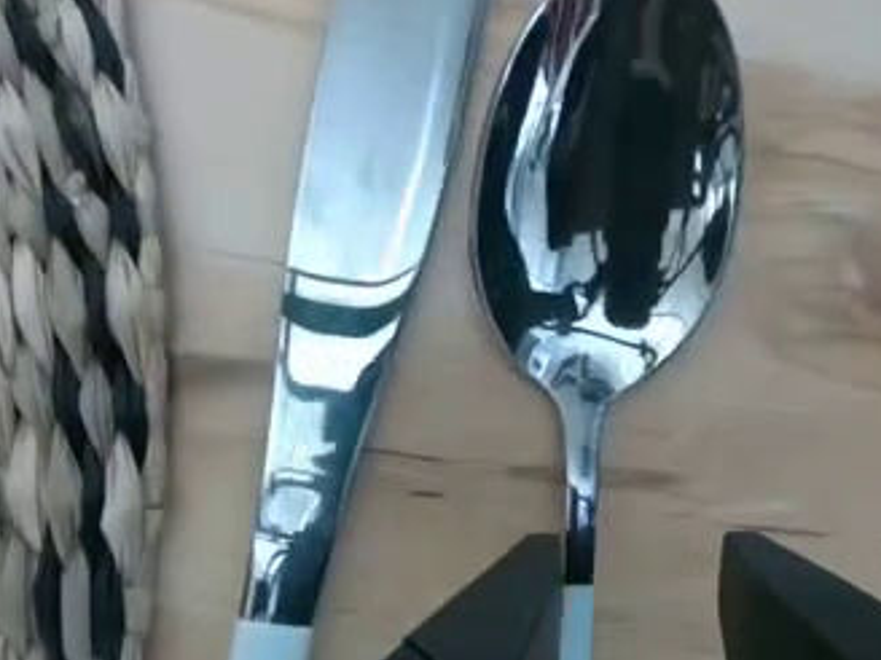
Report the distance the spoon @ <605, 148> lies ahead of the fingertips along the gripper's heading. Tell me briefly. I'd say 2.4 centimetres.
How far is the knife @ <337, 307> from where the fingertips are? Tell me briefly. Something like 5.2 centimetres.
How much do the fingers need to go left or right to get in line with the spoon @ <605, 148>? Tell me briefly. About 0.4 centimetres to the left, I think.
To have my jaws aim straight at the spoon @ <605, 148>, which way in my camera view: up or down? Tell me briefly. Looks like up.
